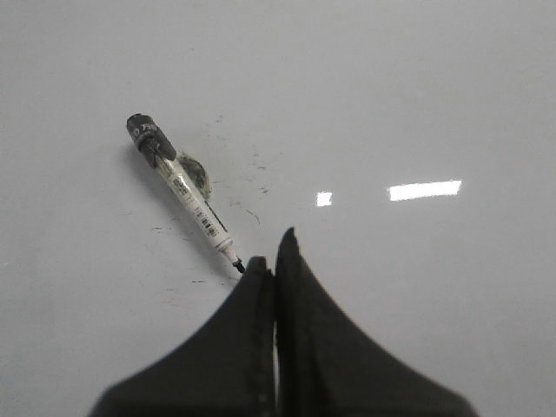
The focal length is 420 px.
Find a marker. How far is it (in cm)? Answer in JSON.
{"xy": [151, 142], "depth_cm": 30.2}
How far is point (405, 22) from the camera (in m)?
0.34
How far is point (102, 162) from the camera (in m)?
0.33
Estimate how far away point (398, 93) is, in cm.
33.4
